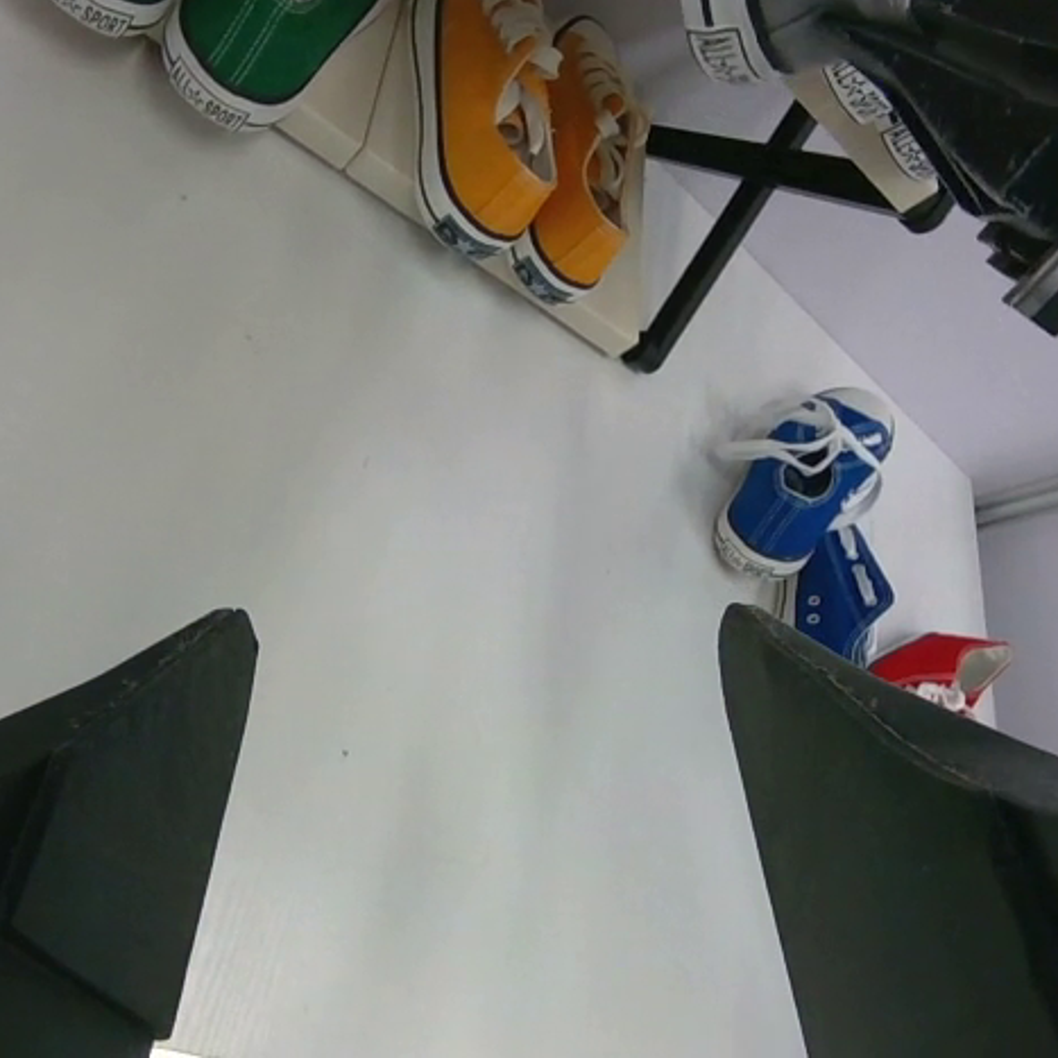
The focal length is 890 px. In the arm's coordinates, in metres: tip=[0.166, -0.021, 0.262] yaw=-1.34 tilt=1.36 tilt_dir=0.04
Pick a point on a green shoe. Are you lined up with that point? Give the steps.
Green shoe: at (252, 37)
Spot straight below the gripper: (51, 778)
Gap right in the image ≈ -0.001 m
Gap up in the image ≈ 0.307 m
Image right, in the arm's axes = (cos(yaw), sin(yaw)) = (cos(-1.34), sin(-1.34)) = (0.229, -0.973)
Image up, in the arm's axes = (-sin(yaw), cos(yaw)) = (0.973, 0.229)
Move = gap right × image right + gap up × image up = -0.001 × (0.229, -0.973) + 0.307 × (0.973, 0.229) = (0.298, 0.071) m
New position = tip + move = (0.166, -0.021) + (0.298, 0.071) = (0.464, 0.050) m
Length of the move = √(0.298² + 0.071²) = 0.306 m
Lined up (within 0.02 m)? 0.306 ≥ 0.02, so no
